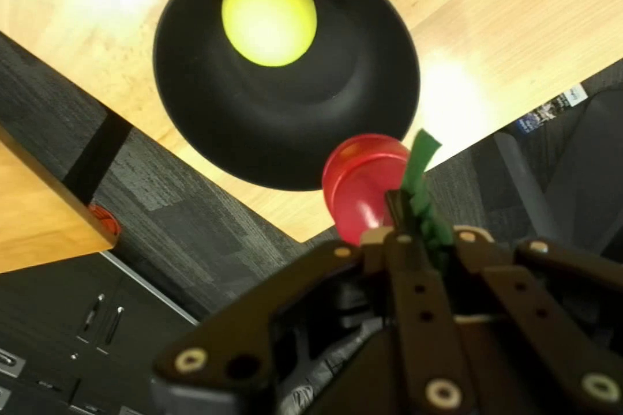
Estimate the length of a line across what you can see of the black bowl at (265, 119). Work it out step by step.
Actual size: about 17.0 cm
Edge pixels: (160, 95), (418, 95)
Apparent size = 418 - 160 = 258 px
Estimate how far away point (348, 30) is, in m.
0.31
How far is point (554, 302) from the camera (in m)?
0.09
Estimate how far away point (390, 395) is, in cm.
7.3
